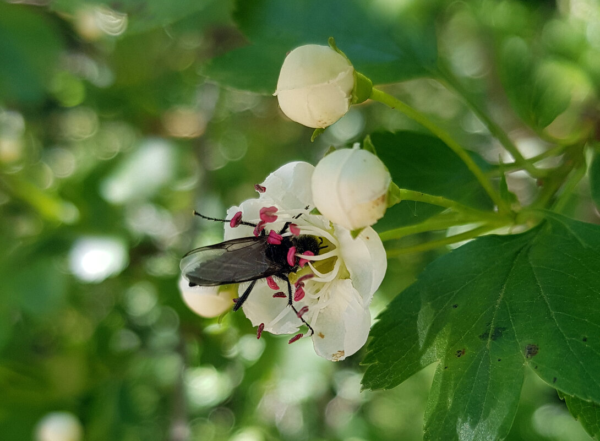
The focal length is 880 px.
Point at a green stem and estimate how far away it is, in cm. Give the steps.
Position in the image: (443, 138)
Edge pixels: (374, 87), (508, 207)
Span in pixels = sqrt((508 - 374)^2 + (207 - 87)^2) = 180 px
Real span: about 1.4 cm
Distance from the camera = focal length * real span / span in pixels = 880 * 1.4 / 180 = 6.8 cm
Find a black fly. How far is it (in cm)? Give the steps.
Position in the image: (249, 260)
Edge pixels: (179, 266), (317, 254)
Span in pixels = sqrt((317 - 179)^2 + (266 - 254)^2) = 139 px
Real span: about 1.0 cm
Distance from the camera = focal length * real span / span in pixels = 880 * 1.0 / 139 = 6.3 cm
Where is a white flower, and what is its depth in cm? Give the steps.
Position in the image: (327, 268)
Edge pixels: (273, 173), (351, 353)
Span in pixels = sqrt((351 - 273)^2 + (353 - 173)^2) = 196 px
Real span: about 1.5 cm
Distance from the camera = focal length * real span / span in pixels = 880 * 1.5 / 196 = 6.7 cm
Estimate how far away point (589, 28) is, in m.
0.104
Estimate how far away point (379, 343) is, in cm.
6.7
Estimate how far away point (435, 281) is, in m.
0.068
